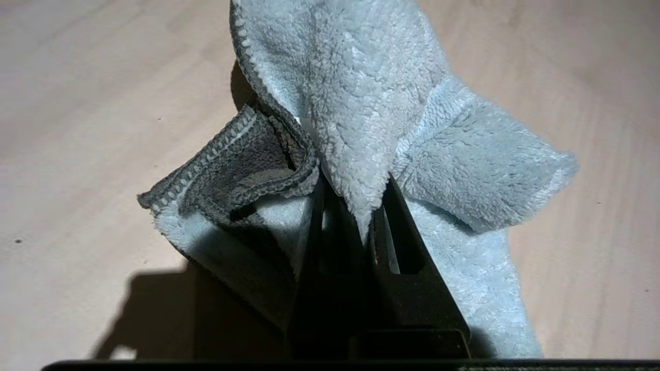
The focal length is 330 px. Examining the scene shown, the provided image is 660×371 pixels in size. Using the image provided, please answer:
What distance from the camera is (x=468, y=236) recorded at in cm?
12.8

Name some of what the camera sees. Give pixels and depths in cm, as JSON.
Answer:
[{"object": "light-blue cloth", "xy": [361, 114], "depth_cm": 10.4}]

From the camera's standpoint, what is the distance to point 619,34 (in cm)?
20.5

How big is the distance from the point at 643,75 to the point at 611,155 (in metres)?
0.066

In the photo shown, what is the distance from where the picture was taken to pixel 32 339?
107mm

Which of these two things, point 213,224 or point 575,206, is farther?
point 575,206

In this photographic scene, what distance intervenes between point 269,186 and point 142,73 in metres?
0.077

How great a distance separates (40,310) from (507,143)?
6.82 inches

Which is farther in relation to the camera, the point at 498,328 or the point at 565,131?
the point at 565,131

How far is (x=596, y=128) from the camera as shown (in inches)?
7.10

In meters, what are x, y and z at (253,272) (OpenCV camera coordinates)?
(-0.028, 0.031, 0.120)

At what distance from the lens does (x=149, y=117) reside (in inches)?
5.24

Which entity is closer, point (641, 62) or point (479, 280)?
point (479, 280)

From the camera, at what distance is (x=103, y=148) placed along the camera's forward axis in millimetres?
126

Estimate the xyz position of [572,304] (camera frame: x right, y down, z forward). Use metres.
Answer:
(0.109, 0.054, 0.149)

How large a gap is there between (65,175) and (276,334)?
9.7 centimetres

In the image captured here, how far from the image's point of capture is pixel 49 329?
4.26 inches

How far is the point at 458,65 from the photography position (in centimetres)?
17.2
